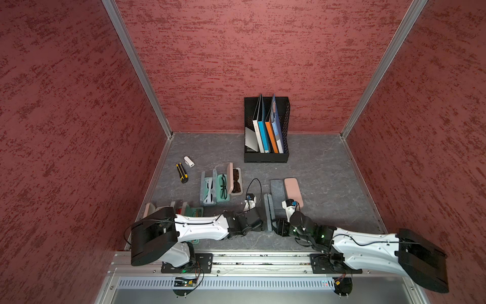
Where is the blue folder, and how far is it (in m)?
(279, 139), 0.945 m
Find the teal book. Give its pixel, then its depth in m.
(266, 142), 0.971 m
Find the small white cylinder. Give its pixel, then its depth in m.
(187, 161), 1.052 m
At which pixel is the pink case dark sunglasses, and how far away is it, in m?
(234, 176), 1.008 m
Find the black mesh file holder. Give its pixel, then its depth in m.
(249, 156), 1.041 m
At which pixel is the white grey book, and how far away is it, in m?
(261, 147), 1.000 m
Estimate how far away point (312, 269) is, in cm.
74.1
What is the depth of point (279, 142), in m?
0.96
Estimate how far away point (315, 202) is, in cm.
93.1
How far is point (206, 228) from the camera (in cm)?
51.5
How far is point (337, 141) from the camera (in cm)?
120.2
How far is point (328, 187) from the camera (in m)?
0.99
